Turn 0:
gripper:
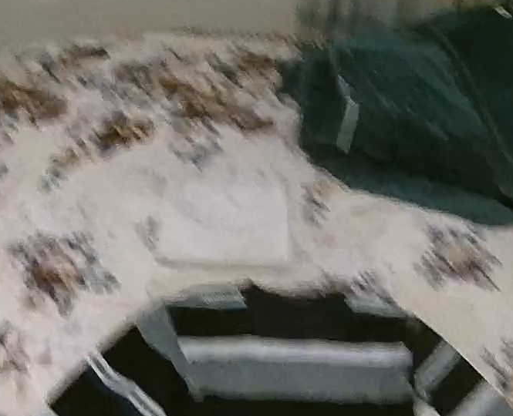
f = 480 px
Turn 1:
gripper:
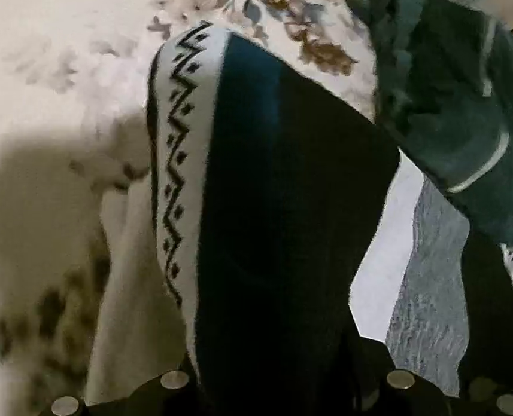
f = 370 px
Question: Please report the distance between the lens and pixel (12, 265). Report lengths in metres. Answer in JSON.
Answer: {"value_m": 0.162}

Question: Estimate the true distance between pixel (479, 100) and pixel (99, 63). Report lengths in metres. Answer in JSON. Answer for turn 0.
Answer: {"value_m": 1.116}

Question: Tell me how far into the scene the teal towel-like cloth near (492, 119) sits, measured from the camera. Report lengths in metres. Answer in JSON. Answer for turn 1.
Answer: {"value_m": 0.396}

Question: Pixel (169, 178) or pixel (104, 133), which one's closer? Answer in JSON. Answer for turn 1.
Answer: {"value": "pixel (169, 178)"}

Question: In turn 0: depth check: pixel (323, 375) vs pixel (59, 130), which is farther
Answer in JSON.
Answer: {"value": "pixel (59, 130)"}

